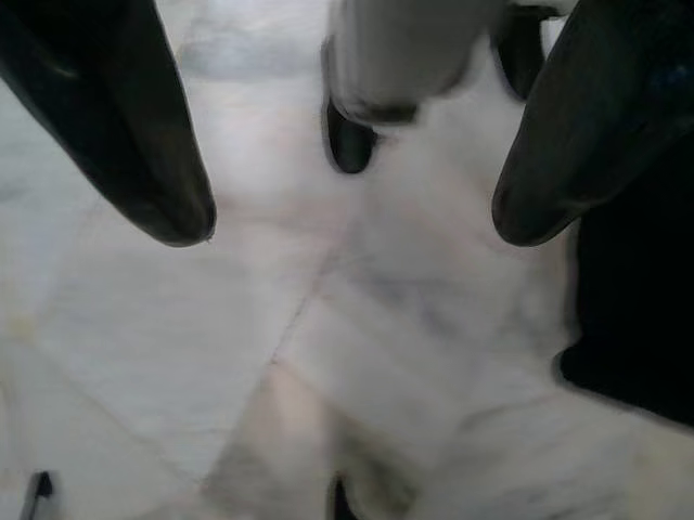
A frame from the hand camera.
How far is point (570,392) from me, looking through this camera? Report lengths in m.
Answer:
About 0.740 meters.
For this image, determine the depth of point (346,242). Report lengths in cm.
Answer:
Roughly 60.9 centimeters.
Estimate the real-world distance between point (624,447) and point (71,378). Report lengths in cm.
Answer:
95.5 centimeters or so.
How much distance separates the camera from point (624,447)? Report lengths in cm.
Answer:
Close to 81.7 centimeters.
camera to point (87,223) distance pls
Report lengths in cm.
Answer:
Roughly 58.3 centimeters.
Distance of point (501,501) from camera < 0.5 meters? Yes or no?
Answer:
No.
